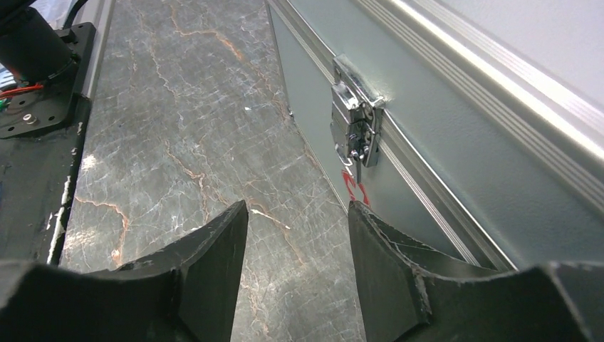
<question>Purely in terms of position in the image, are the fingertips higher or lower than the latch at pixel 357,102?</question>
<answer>lower</answer>
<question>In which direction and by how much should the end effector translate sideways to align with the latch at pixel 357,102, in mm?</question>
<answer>right: 25 mm</answer>
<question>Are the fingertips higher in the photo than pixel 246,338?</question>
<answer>yes</answer>
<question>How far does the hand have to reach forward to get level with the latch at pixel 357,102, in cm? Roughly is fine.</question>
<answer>2 cm</answer>
